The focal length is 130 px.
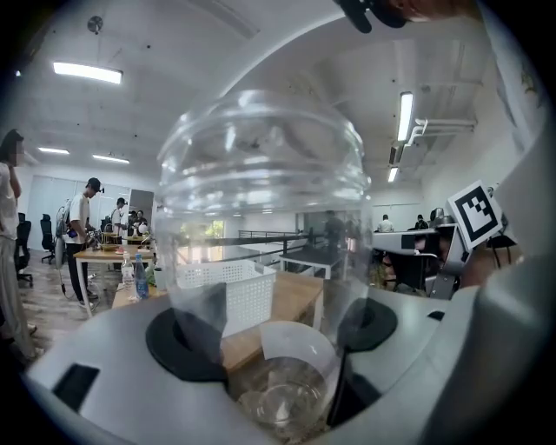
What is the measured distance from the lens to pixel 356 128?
2516mm
